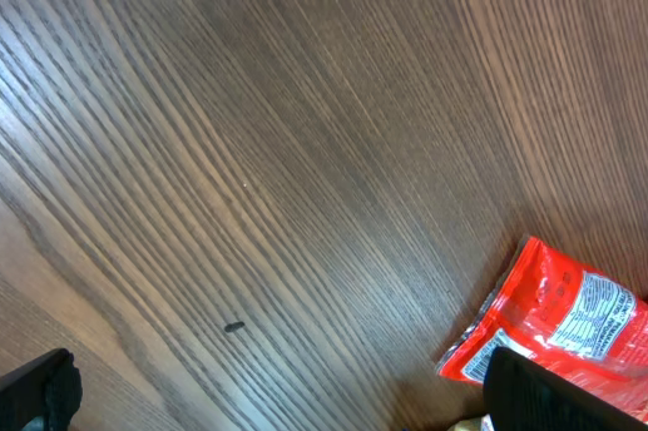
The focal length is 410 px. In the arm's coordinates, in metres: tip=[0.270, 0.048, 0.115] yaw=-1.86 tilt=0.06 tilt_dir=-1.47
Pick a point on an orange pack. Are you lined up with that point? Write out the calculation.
Orange pack: pixel (559, 313)
Spot straight below the gripper: (268, 187)
Error right in the picture ~ 0.171 m
Error up in the picture ~ -0.076 m
Picture right, in the arm's axes = (cos(yaw), sin(yaw)) = (cos(-1.86), sin(-1.86)) = (-0.285, -0.958)
Picture up, in the arm's axes = (-sin(yaw), cos(yaw)) = (0.958, -0.285)
Move = error right * picture right + error up * picture up = 0.171 * (-0.285, -0.958) + (-0.076) * (0.958, -0.285) = (-0.122, -0.142) m
Target = tip + move = (0.270, 0.048) + (-0.122, -0.142) = (0.148, -0.094) m
Distance to move = sqrt((-0.122)**2 + (-0.142)**2) = 0.187 m
Lined up (within 0.02 m)? 0.187 >= 0.02, so no
